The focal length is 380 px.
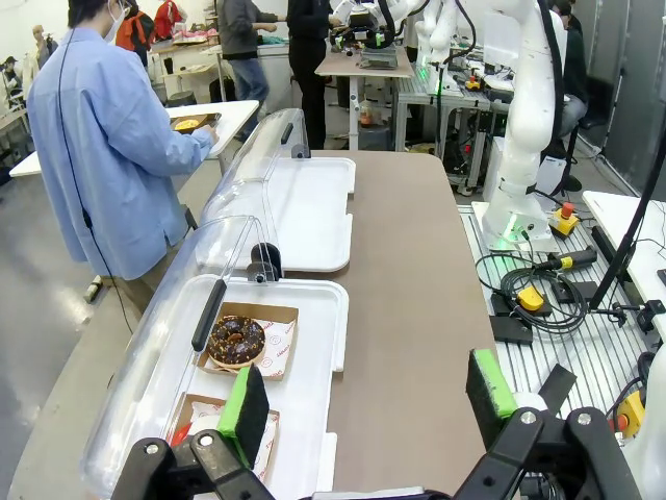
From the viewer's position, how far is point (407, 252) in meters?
0.762

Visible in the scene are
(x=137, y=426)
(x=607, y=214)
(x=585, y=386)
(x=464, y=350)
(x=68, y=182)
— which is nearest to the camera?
(x=137, y=426)

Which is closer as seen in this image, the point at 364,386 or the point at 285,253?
the point at 364,386

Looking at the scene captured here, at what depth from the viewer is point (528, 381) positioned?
26.63 inches

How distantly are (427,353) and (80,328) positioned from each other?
1.840m

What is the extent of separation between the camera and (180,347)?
56.4cm

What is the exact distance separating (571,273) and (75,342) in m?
2.131

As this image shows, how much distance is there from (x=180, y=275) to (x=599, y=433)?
614 millimetres

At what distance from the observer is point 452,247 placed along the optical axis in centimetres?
77.5

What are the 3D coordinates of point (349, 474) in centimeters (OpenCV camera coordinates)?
(2.1, 28.3, 43.2)

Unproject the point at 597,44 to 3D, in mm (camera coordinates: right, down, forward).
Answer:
(2641, -2104, 2651)

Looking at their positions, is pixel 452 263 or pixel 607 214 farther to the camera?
pixel 607 214

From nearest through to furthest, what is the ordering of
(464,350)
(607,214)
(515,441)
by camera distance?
(515,441), (464,350), (607,214)

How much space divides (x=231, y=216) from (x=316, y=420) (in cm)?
32.9

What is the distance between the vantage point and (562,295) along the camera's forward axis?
32.82 inches

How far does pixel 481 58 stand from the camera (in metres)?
2.570

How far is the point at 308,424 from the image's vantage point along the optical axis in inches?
18.96

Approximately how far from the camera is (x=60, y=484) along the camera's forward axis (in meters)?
1.039

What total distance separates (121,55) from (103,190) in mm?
297

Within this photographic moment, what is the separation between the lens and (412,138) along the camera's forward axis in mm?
2908

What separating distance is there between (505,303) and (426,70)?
2095 mm

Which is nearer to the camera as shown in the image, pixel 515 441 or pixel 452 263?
pixel 515 441

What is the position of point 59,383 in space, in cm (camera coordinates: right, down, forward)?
(-130.8, 61.4, 139.7)
